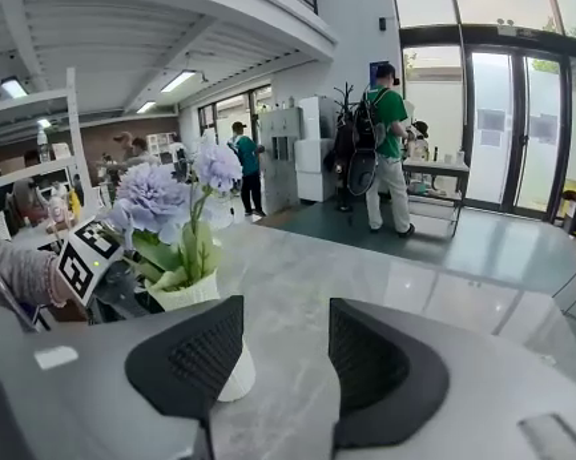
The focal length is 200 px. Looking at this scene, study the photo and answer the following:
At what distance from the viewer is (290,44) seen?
197.5 cm

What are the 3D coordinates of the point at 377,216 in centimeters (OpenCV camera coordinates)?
(97.3, -13.7, 208.3)

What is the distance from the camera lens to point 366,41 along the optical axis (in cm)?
207.2

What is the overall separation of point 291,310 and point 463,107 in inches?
132.95

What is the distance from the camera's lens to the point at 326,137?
9.651 feet

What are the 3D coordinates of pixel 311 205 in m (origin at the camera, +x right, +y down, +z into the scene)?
(0.380, -0.387, 3.145)

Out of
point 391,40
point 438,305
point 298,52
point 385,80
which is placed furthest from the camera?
point 298,52

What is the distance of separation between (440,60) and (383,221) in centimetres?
252.5

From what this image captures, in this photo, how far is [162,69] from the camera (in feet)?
7.263

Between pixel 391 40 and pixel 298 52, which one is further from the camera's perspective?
pixel 298 52

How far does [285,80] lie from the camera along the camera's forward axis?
311.7 cm

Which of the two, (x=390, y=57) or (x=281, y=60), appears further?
(x=281, y=60)

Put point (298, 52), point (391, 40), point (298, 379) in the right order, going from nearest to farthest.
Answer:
point (298, 379) < point (391, 40) < point (298, 52)

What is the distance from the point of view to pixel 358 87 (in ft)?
8.100

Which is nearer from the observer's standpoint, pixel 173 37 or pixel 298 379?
pixel 298 379

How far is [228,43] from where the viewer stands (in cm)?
211.5

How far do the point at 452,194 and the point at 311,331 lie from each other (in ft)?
7.928

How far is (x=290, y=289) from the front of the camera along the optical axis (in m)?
0.509

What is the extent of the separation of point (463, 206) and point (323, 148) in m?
2.379

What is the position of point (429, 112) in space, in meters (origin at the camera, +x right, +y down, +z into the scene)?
(2.094, -1.665, 2.265)

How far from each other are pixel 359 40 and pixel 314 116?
141.5cm

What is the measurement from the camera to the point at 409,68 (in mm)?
2130

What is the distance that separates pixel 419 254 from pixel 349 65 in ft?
9.331
